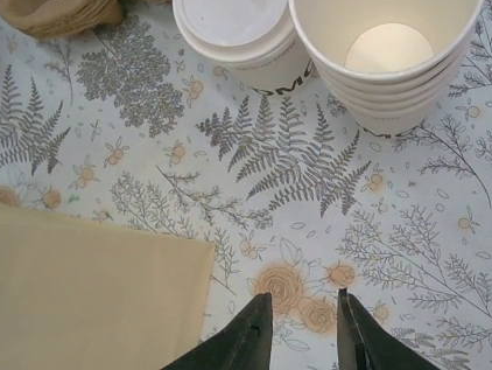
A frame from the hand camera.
How much do the fingers need to go left or right to get in line with the brown pulp cup carrier near <63, 12>? Use cm. Round it. Tell me briefly.
Approximately 20 cm to the left.

How far do I shift left or right to line up with the paper bag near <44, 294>? Use cm. Round it. Reply in plain English.
12 cm to the left to line up with the paper bag.

how far do I still have to push forward to be even with the paper bag
Use cm. Round it. Answer in a sentence.
It's 4 cm.

